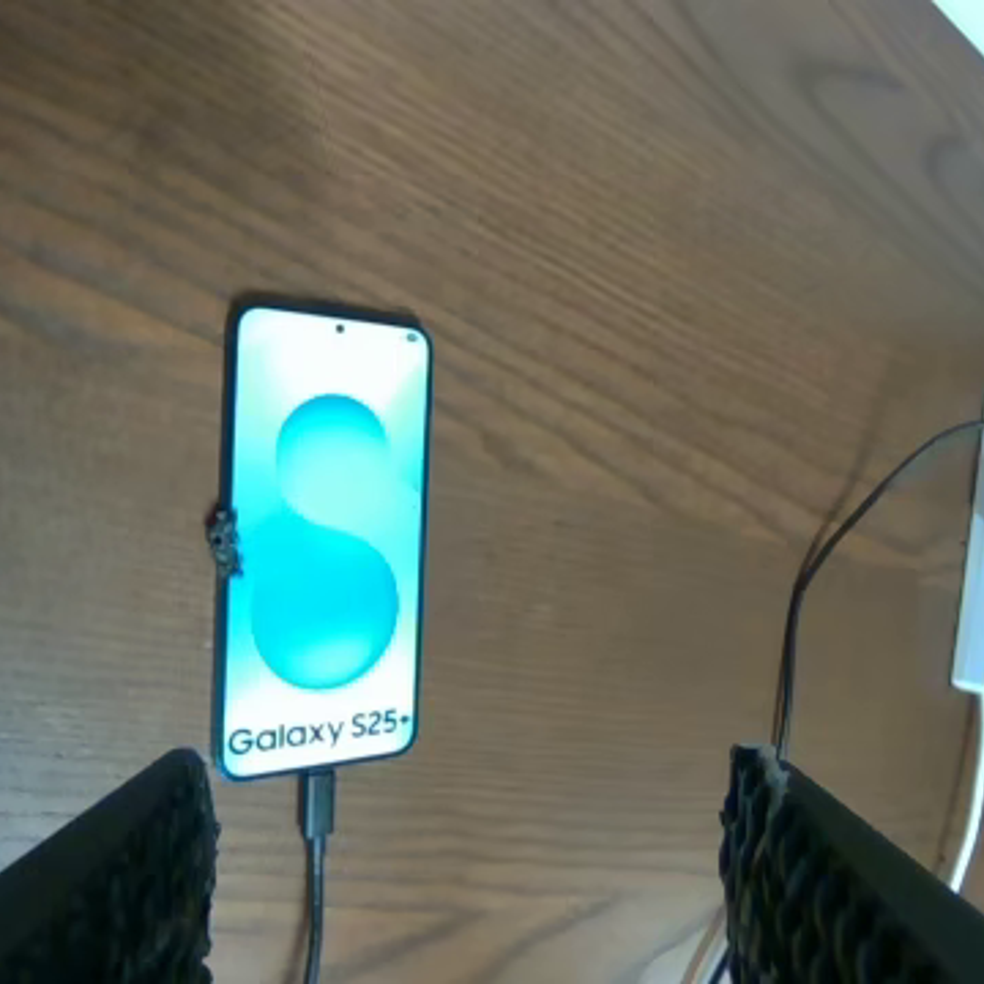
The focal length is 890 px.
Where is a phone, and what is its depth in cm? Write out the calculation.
Position in the image: (323, 359)
Edge pixels: (315, 766), (330, 305)
Apparent span = sqrt((330 - 315)**2 + (766 - 305)**2) = 461 px
Actual span ~ 15.9 cm
Depth = focal length * actual span / apparent span = 890 * 15.9 / 461 = 30.7 cm
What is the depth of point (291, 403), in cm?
29.5
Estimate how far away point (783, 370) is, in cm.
46.7
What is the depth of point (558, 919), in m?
0.387
